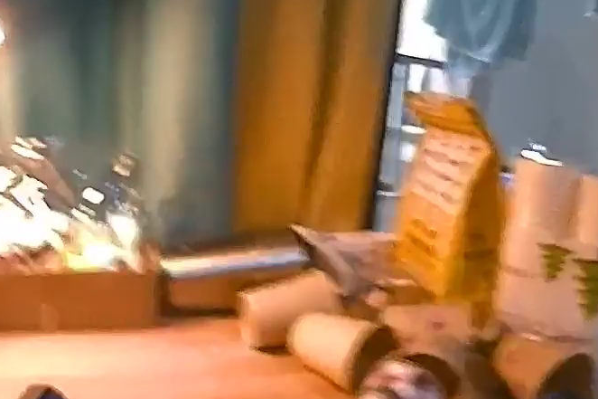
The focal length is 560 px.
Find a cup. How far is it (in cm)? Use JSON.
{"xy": [342, 348], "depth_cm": 42.5}
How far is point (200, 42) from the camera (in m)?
0.515
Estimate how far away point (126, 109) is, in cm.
58.3
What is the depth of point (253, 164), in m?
0.605
